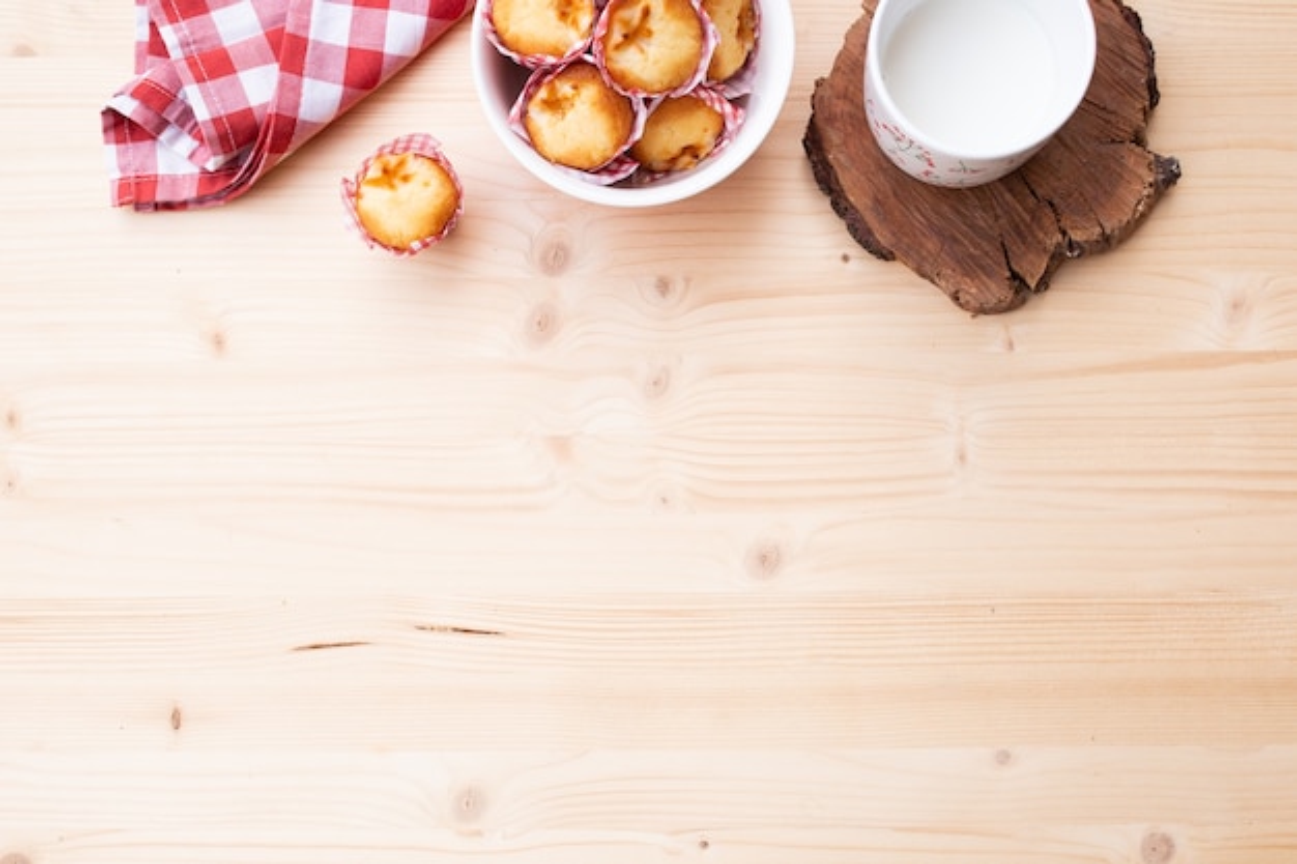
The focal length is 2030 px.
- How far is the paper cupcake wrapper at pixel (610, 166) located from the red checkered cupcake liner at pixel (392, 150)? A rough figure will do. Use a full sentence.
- The paper cupcake wrapper at pixel (610, 166) and the red checkered cupcake liner at pixel (392, 150) are 4 in apart.
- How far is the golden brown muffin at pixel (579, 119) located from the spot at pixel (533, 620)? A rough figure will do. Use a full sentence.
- The golden brown muffin at pixel (579, 119) and the spot at pixel (533, 620) are 9 in apart.
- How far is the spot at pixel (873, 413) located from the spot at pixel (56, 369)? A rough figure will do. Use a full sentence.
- The spot at pixel (873, 413) and the spot at pixel (56, 369) are 15 in apart.
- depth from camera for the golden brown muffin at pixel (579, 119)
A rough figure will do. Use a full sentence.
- The depth of the golden brown muffin at pixel (579, 119) is 33 in.
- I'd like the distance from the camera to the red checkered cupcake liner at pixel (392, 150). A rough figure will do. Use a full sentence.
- The camera depth at the red checkered cupcake liner at pixel (392, 150) is 36 in.
